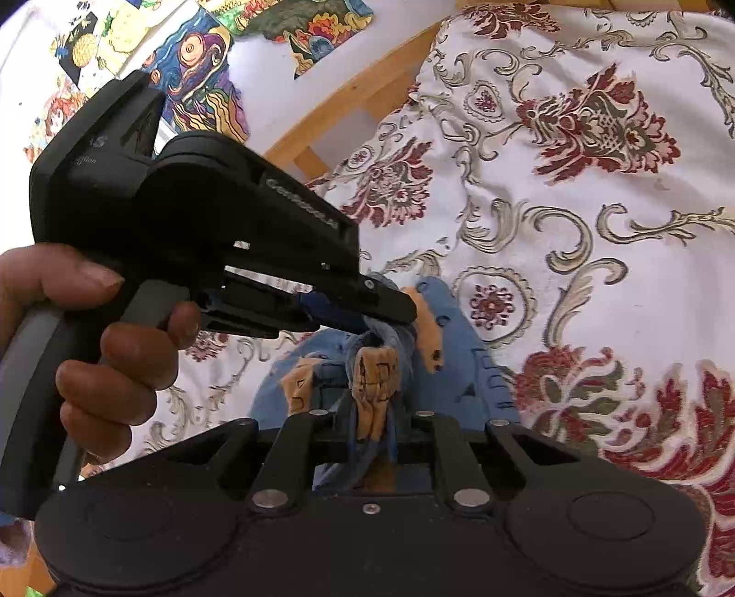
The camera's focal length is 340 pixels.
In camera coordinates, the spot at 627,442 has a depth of four inches.
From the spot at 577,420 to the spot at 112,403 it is seven inches.
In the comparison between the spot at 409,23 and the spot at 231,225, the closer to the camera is the spot at 231,225.
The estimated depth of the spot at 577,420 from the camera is five inches.
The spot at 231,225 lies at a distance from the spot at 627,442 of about seven inches.
